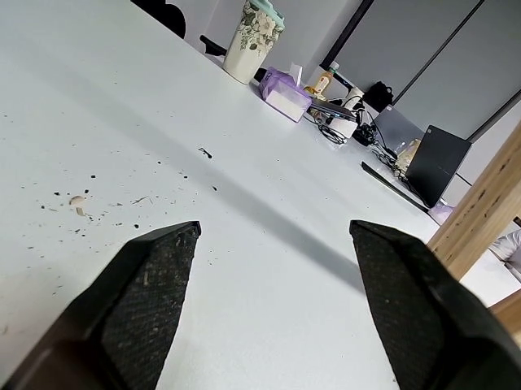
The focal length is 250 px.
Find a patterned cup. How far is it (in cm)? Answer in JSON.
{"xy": [254, 42], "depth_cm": 49.5}
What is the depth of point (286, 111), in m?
0.56
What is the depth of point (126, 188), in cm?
14.3
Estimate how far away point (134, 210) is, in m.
0.14
